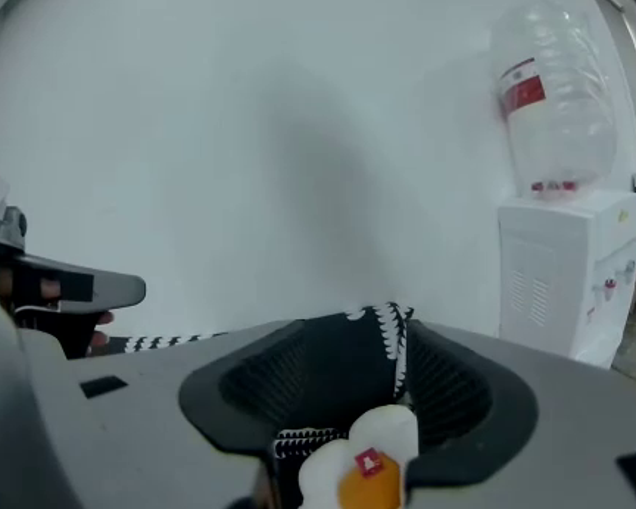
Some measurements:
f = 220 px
<question>How far is point 228,272 away from point 470,44?
Options: 0.358 m | 0.223 m | 0.916 m | 0.573 m</question>
<answer>0.916 m</answer>
<question>I'm checking: point 320,93 further than 1 m from the camera?
Options: Yes | No</question>
<answer>No</answer>
<question>Which would the camera see as farther away: point 208,180 or point 211,297?
Options: point 211,297 | point 208,180</question>
<answer>point 211,297</answer>
<question>How far apart are point 236,199 and point 211,297 in real space, point to point?
Options: 0.261 m | 0.370 m</question>
<answer>0.261 m</answer>
